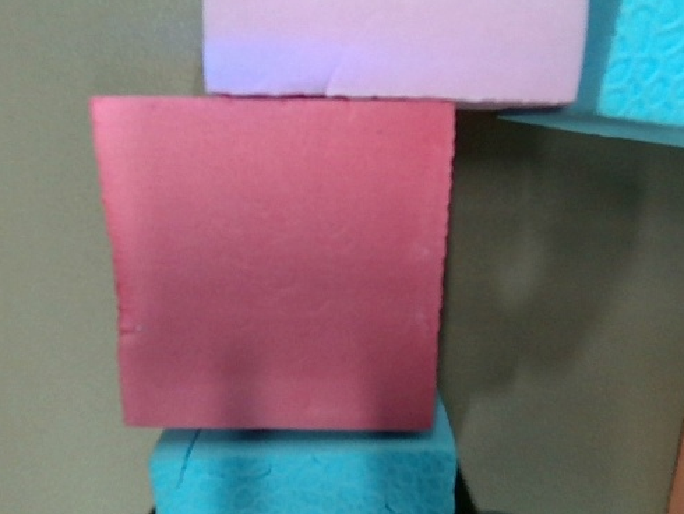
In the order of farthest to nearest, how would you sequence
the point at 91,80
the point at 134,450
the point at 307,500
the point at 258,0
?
the point at 134,450 > the point at 91,80 > the point at 307,500 > the point at 258,0

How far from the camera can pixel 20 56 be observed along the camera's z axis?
14.4 cm

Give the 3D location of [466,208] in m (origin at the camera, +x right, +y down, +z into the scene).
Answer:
(0.035, -0.013, 0.151)

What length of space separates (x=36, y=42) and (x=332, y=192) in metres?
0.104

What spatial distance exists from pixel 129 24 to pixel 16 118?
4.0 centimetres

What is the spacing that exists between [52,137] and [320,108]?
9.9cm

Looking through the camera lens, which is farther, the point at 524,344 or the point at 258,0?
the point at 524,344

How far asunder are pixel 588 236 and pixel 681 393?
6.1 cm

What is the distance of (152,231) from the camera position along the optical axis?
0.296 feet

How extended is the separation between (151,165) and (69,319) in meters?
0.095

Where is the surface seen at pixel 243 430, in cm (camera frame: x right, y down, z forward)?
(-1.9, 3.4, 10.6)

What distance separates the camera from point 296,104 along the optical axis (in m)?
0.085

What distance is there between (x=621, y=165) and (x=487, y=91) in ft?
0.271

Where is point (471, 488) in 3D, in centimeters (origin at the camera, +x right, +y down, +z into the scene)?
(4.2, 7.6, 17.3)

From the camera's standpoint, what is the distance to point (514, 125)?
0.145 meters

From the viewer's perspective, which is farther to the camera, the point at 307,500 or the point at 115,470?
the point at 115,470

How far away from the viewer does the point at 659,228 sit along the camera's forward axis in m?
0.151

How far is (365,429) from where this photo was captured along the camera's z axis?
0.328ft

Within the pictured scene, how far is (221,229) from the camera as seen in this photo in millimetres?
90

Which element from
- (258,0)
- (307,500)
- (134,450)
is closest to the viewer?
(258,0)

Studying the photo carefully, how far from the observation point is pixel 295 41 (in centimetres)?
8.3

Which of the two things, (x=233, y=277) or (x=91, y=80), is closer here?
(x=233, y=277)

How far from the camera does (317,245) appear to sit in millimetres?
91
